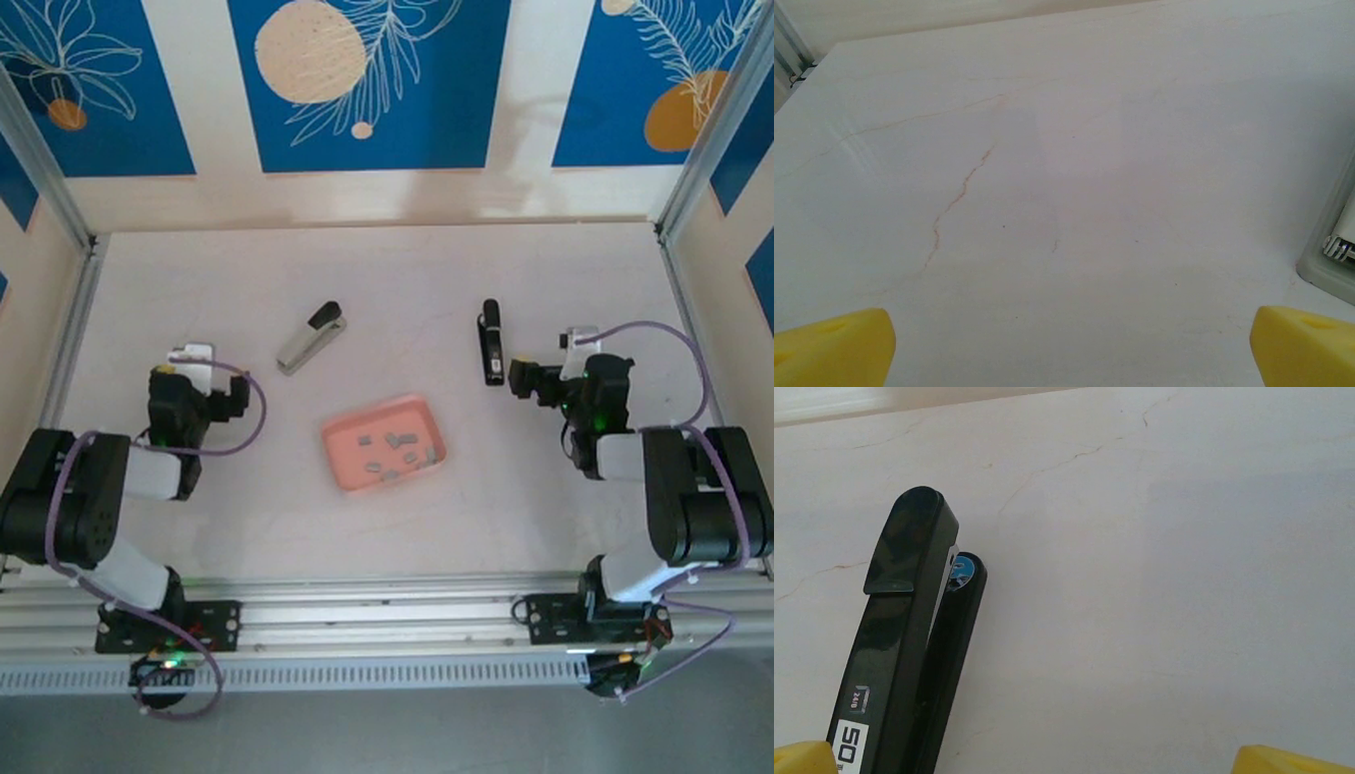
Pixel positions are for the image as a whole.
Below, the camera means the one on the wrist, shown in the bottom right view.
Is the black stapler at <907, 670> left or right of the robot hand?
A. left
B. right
A
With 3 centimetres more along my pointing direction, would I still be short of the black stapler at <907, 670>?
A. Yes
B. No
A
